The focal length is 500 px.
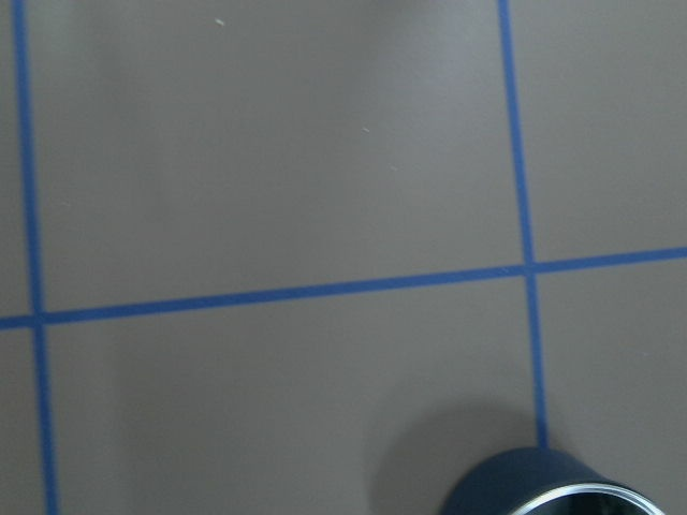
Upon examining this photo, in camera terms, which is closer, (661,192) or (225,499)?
(225,499)

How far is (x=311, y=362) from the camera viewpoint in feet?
1.36

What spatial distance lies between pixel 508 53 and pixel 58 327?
17.30 inches

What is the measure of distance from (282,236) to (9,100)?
0.24 meters

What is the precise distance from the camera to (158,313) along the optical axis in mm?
401

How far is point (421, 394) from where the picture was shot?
426mm

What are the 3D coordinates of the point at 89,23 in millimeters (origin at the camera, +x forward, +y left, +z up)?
(396, 203, 189)

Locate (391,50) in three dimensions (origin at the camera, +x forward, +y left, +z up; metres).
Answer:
(0.424, -0.041, 0.178)

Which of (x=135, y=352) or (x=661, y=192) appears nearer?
(x=135, y=352)

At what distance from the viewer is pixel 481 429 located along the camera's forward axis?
43.1 cm

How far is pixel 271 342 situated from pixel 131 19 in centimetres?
28.5

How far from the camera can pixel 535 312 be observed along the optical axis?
0.44 meters

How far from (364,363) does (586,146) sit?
0.28 metres

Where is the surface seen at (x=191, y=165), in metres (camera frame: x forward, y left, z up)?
(0.405, 0.123, 0.076)

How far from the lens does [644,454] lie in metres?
0.45

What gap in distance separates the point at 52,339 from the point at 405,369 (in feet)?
0.94

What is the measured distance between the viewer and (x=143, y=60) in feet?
1.31

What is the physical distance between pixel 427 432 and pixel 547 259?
0.606 feet

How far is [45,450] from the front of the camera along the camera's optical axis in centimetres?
38.9

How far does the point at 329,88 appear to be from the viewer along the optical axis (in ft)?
1.37

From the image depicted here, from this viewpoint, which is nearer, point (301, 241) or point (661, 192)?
point (301, 241)
